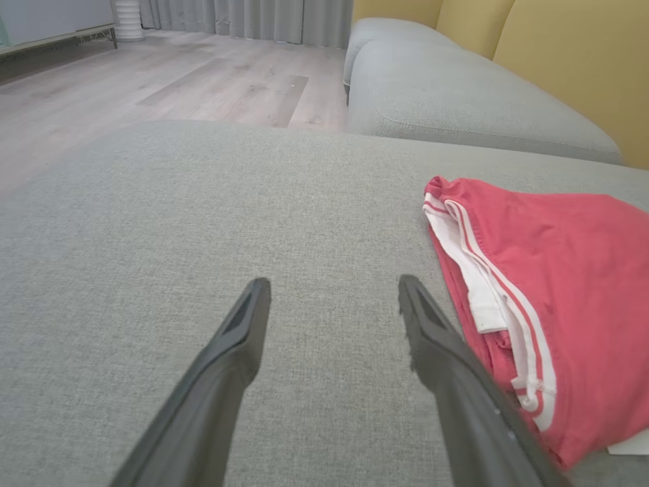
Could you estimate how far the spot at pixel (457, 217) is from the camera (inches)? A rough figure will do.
10 in.

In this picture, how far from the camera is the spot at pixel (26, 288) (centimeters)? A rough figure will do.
21 cm.

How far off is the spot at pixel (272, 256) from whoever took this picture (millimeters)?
236 mm.

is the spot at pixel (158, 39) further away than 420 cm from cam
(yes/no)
No.

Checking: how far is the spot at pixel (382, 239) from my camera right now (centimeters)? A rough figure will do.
26 cm.

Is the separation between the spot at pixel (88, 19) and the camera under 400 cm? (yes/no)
Yes.

